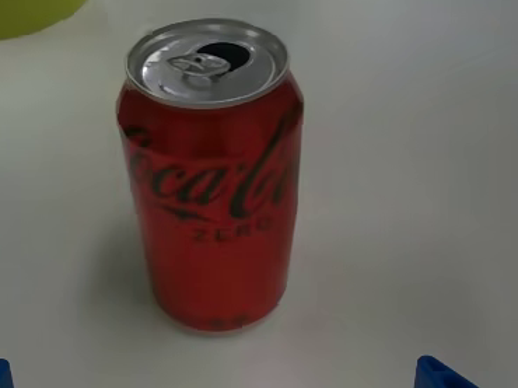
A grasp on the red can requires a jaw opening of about 0.061 m.
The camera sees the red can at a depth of 0.171 m.
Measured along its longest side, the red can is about 0.129 m.
